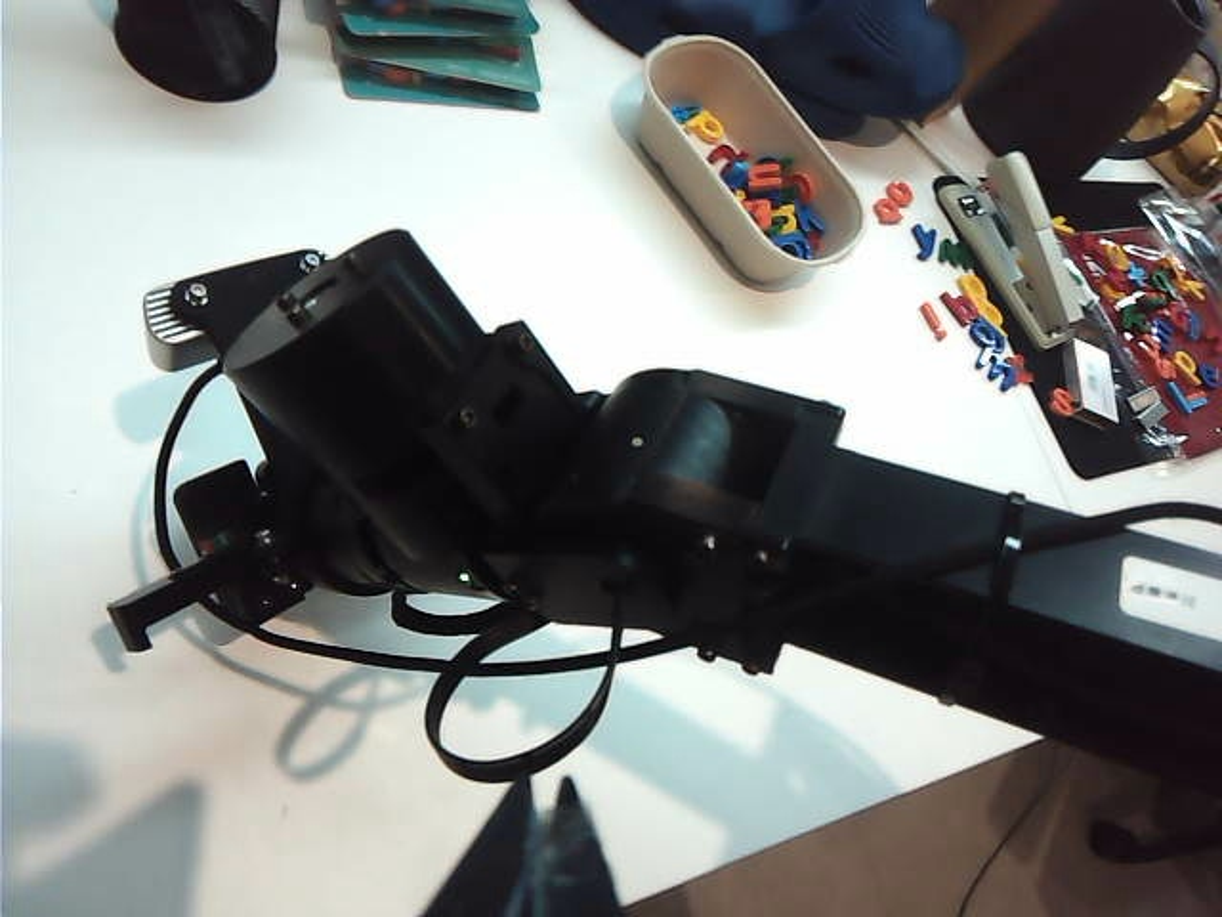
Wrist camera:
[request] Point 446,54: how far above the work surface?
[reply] 0.6 in.
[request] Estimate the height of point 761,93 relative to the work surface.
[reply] 1.5 in.
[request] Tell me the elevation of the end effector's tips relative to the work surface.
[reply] 12.8 in.
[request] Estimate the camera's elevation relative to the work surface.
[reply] 16.6 in.
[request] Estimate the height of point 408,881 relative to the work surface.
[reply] 0.0 in.
